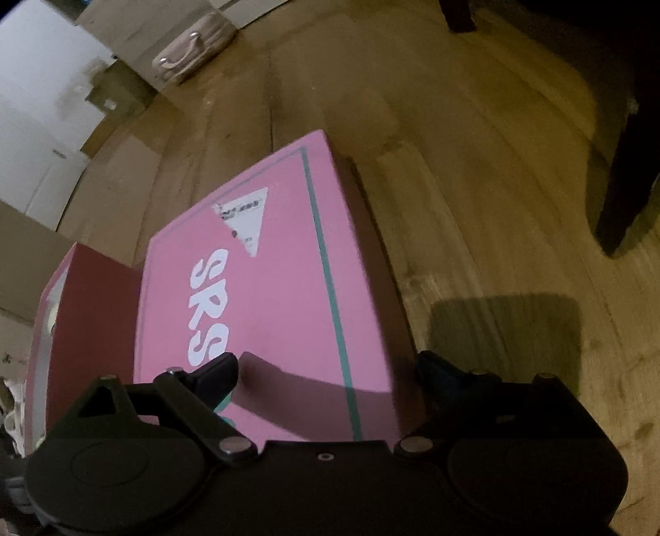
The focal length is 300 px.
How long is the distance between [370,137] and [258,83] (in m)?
0.322

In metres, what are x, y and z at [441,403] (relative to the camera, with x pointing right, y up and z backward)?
(0.043, -0.043, -0.103)

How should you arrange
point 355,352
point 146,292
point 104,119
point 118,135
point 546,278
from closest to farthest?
point 355,352 → point 546,278 → point 146,292 → point 118,135 → point 104,119

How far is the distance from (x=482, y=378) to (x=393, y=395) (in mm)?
32

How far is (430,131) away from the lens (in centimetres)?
21.6

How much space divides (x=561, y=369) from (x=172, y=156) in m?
0.611

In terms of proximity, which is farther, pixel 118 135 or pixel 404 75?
pixel 118 135

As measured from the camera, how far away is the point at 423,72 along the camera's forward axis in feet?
0.821

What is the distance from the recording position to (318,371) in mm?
120

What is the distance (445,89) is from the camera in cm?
22.7

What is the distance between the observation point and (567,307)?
0.416ft

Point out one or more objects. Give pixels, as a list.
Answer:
- table (634, 151)

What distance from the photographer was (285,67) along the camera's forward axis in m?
0.411

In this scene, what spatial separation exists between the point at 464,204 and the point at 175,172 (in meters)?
0.437

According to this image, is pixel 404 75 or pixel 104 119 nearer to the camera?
pixel 404 75

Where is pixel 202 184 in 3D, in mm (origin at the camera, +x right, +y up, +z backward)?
(-157, 133, -360)

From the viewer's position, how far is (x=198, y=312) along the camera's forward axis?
0.560 feet

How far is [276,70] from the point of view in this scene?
0.422 meters
